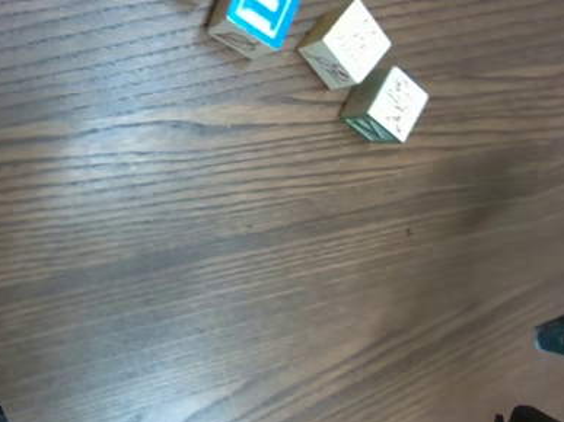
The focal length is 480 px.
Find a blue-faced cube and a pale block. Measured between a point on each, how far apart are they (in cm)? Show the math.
Blue-faced cube: at (251, 22), depth ≈ 21.8 cm
Pale block: at (344, 45), depth ≈ 23.8 cm
Gap across the image ≈ 4.7 cm
Depth gap = 23.8 − 21.8 = 2.0 cm
Distance = √(gap across the image² + depth gap²) = √(4.7² + 2.0²) = 5.1 cm
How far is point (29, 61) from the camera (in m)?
0.214
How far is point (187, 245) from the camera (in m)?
0.262
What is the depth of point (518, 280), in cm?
37.0
